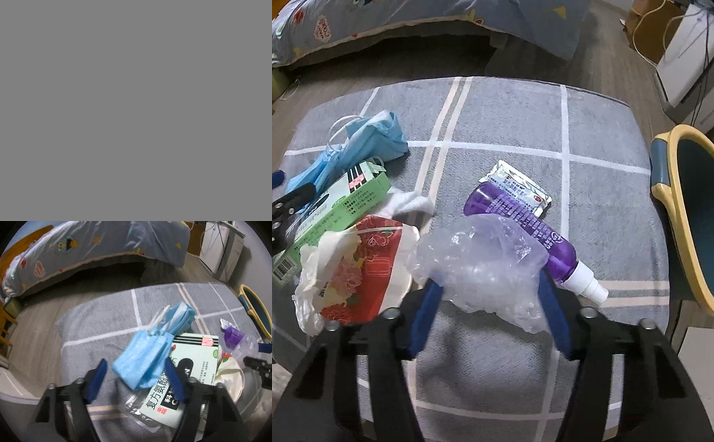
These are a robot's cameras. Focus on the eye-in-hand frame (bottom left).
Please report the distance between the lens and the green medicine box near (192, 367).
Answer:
10.6 centimeters.
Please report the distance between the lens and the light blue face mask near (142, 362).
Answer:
12.2 centimeters.
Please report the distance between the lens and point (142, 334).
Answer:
14.8 centimeters.
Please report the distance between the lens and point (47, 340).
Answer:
43.6 centimeters.
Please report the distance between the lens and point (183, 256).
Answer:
38.3 centimeters.
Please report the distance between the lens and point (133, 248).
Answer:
36.4 centimeters.
